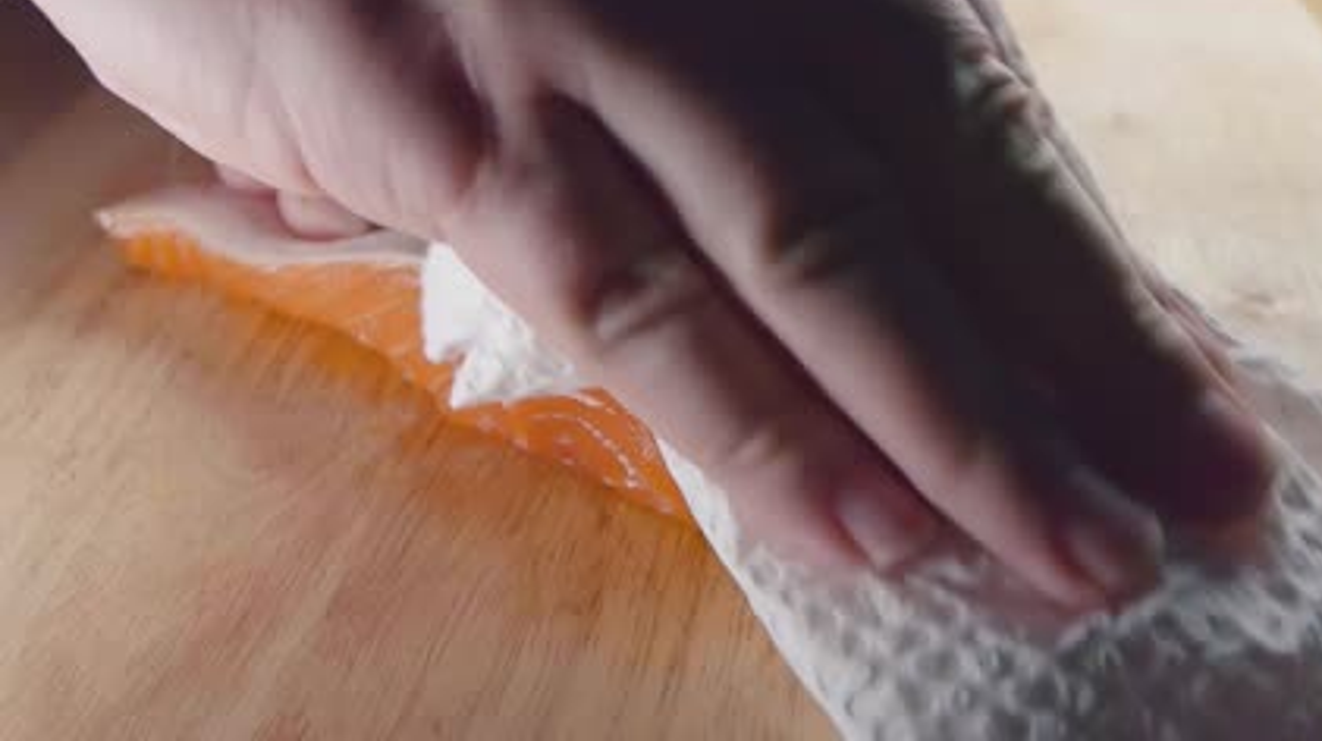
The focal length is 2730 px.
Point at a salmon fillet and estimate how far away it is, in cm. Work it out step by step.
Pixel: (378, 324)
Edge pixels: (133, 199), (686, 507)
Span in the image = sqrt((686 - 133)**2 + (507 - 199)**2) = 633 px
Physical span ~ 9.0 cm
Depth = focal length * physical span / span in the image = 2730 * 9.0 / 633 = 38.8 cm
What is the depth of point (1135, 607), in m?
0.302
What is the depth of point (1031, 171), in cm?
31.6
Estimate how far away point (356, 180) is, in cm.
31.8
